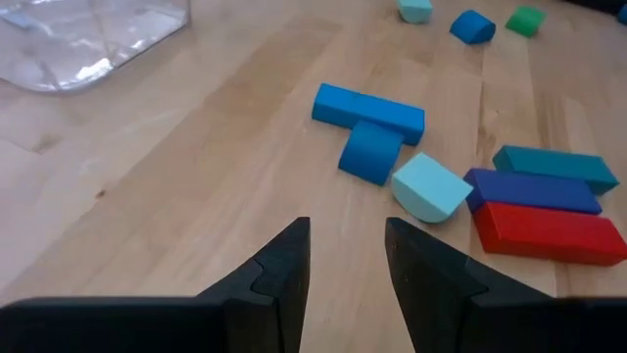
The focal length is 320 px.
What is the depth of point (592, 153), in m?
0.24
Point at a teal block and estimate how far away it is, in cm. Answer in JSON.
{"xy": [429, 190], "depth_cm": 16.9}
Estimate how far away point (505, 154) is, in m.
0.20
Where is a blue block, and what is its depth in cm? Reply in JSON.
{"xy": [370, 152], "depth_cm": 18.3}
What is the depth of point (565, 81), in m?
0.30
